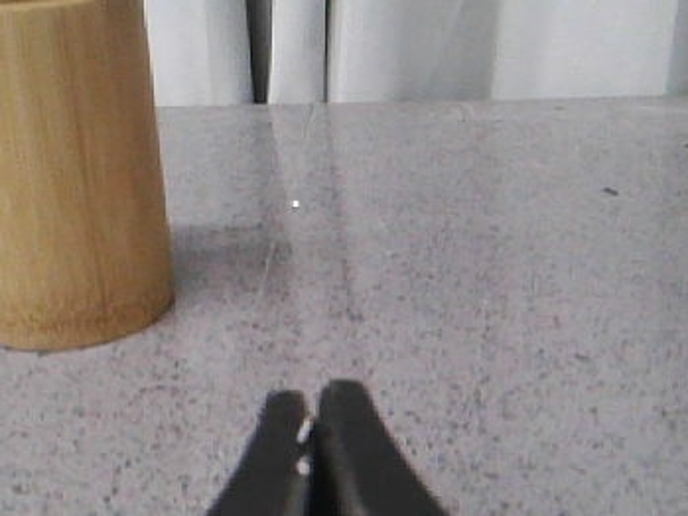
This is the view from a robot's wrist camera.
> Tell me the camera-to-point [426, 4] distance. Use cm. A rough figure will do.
Measured from the camera, point [426, 4] is 67cm away.
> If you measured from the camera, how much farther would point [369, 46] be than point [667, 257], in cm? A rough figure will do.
Point [369, 46] sits deeper in the scene than point [667, 257], by 24cm.
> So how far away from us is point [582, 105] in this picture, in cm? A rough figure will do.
Point [582, 105] appears at a camera distance of 66cm.
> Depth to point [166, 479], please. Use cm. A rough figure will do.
The z-distance from the camera to point [166, 479] is 29cm.
